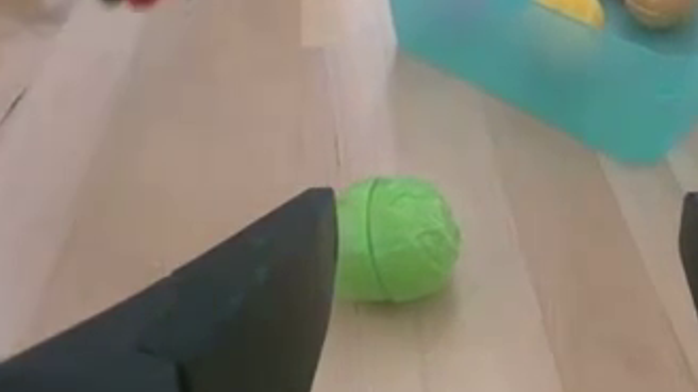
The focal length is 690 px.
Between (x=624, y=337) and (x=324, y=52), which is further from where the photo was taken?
(x=324, y=52)

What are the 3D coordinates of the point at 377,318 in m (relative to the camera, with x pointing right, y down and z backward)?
(0.012, 0.045, -0.270)

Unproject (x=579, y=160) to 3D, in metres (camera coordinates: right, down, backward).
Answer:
(0.111, -0.017, -0.321)

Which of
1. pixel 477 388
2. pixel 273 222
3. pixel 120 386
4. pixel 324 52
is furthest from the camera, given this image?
pixel 324 52

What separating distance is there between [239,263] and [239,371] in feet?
0.044

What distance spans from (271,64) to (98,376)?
344mm

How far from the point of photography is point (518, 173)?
31.9cm

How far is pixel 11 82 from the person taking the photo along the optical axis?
1.291ft

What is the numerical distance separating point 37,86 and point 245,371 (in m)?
0.358

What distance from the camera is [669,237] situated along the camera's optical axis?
284mm

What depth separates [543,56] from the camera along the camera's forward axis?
31.2 centimetres

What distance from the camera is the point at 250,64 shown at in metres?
0.392

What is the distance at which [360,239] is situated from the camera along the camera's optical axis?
25.5 centimetres

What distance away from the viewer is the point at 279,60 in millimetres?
394

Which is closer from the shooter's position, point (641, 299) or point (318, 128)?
point (641, 299)

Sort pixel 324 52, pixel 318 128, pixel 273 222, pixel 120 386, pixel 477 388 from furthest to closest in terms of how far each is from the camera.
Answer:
pixel 324 52, pixel 318 128, pixel 477 388, pixel 273 222, pixel 120 386

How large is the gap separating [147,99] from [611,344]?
0.258 metres

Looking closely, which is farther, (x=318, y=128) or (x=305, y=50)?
(x=305, y=50)

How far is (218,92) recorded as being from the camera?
0.375 metres

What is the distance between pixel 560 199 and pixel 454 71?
10.2 cm

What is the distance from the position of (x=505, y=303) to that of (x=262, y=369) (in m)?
0.205

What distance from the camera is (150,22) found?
43.1 centimetres

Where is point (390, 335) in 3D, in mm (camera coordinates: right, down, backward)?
(16, 51, -264)
